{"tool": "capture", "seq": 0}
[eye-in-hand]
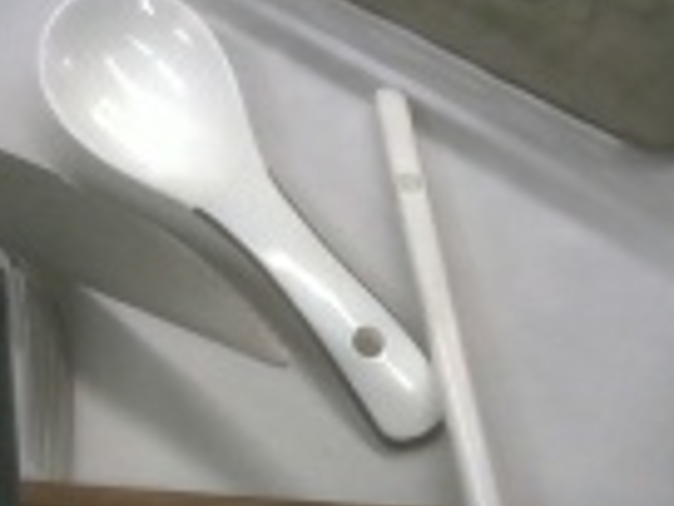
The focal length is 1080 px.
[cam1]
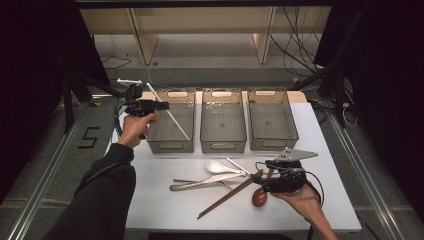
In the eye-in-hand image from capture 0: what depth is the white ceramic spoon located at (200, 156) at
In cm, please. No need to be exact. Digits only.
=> 24
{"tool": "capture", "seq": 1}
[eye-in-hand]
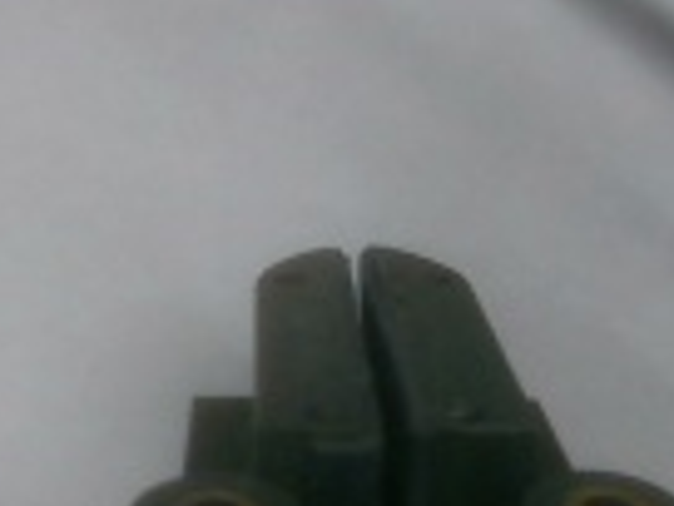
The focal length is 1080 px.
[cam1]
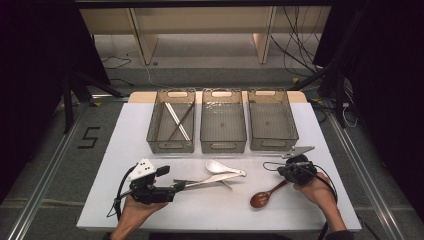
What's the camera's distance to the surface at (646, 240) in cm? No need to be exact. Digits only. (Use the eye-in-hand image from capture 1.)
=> 14
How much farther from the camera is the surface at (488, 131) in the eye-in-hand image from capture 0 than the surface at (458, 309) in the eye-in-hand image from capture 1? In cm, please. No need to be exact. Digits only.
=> 16
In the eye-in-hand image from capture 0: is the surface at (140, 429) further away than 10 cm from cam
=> Yep.
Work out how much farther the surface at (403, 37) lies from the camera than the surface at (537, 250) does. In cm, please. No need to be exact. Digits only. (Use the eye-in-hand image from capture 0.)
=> 4
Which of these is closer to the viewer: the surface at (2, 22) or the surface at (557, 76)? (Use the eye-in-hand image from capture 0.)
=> surface at (557, 76)
